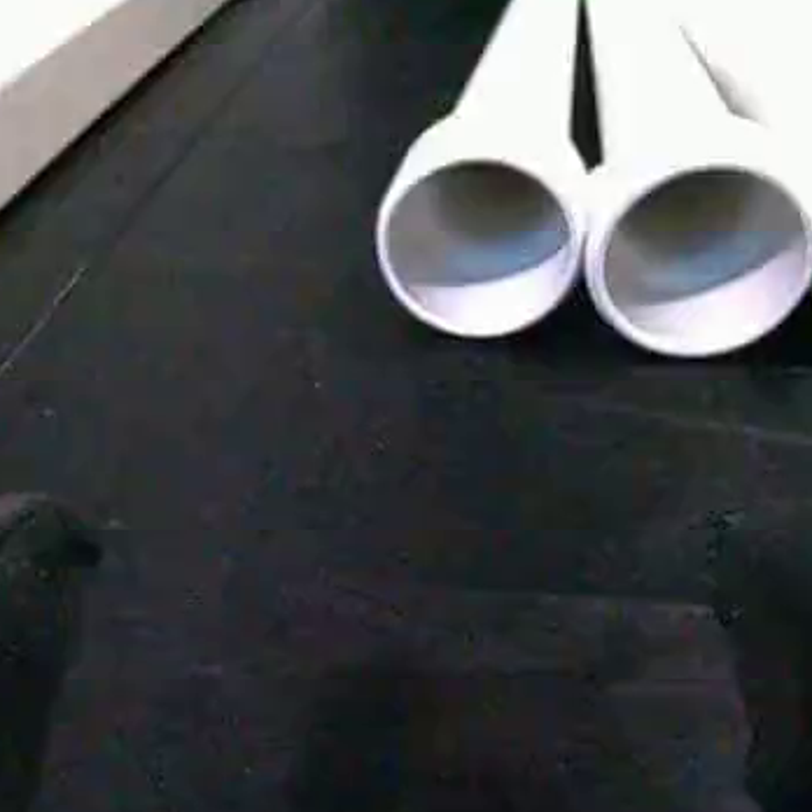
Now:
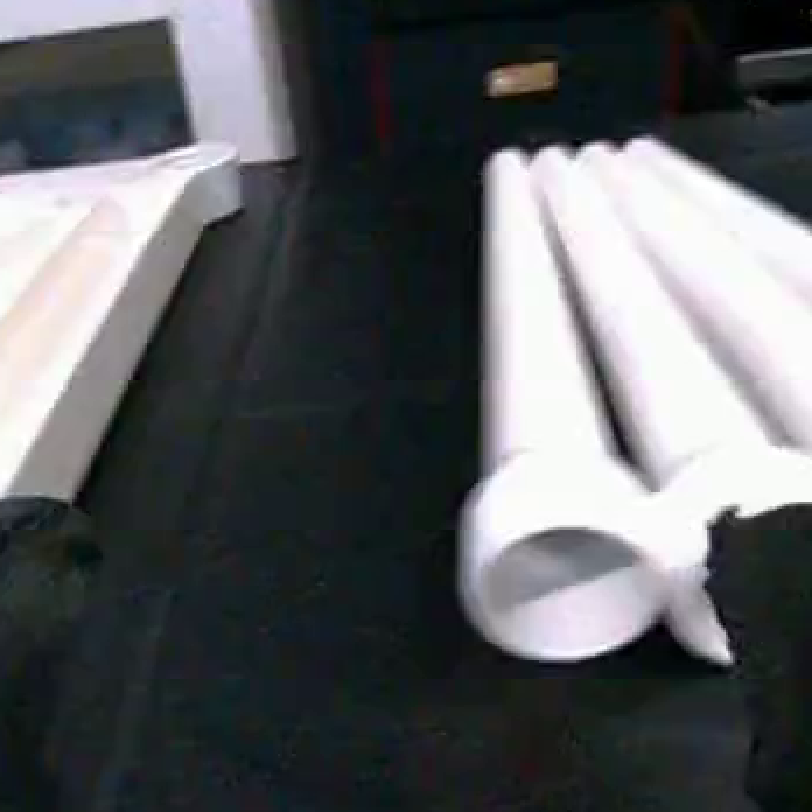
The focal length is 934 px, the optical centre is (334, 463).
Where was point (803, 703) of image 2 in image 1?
on the gripper
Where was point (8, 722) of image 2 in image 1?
on the gripper
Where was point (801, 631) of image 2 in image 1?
on the gripper
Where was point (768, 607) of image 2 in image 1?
on the gripper
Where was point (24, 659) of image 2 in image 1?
on the gripper
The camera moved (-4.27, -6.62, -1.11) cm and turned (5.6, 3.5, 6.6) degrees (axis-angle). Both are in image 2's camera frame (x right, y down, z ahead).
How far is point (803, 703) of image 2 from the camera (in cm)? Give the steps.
Match in image 1: it moves with the camera, so can't triangulate
Depth ≈ 8.6 cm
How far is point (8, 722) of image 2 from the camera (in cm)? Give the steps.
Match in image 1: it moves with the camera, so can't triangulate
Depth ≈ 7.8 cm
